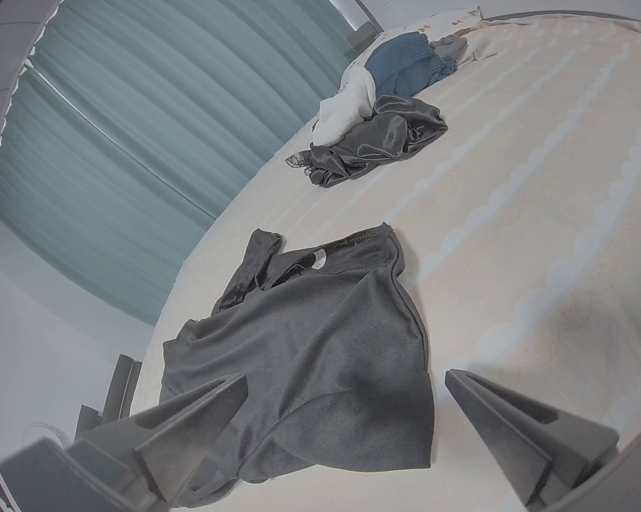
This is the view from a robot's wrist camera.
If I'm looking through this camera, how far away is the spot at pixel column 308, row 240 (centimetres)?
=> 30.0
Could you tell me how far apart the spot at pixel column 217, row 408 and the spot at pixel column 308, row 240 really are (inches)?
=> 9.8
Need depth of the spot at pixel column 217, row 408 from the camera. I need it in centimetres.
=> 6.6
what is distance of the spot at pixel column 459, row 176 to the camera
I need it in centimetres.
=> 17.5
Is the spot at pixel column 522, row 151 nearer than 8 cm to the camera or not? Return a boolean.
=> false
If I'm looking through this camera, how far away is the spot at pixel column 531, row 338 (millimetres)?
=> 78
